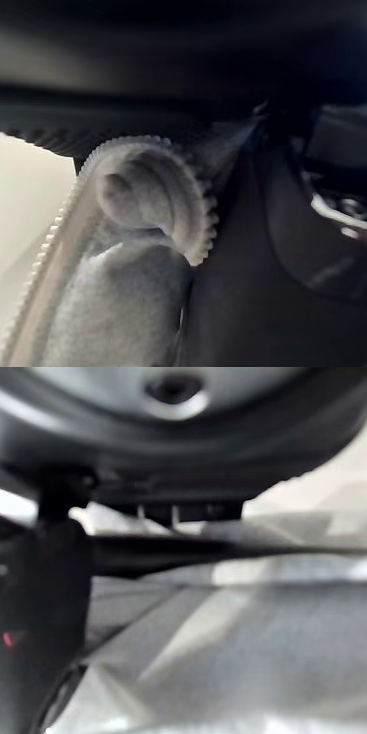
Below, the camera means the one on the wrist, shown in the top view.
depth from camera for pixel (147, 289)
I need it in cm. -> 8.6
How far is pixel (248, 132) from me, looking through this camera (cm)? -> 6.9
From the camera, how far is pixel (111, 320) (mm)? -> 85
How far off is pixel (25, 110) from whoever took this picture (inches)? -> 2.6
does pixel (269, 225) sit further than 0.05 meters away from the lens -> Yep.
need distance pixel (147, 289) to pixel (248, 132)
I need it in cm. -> 5.2
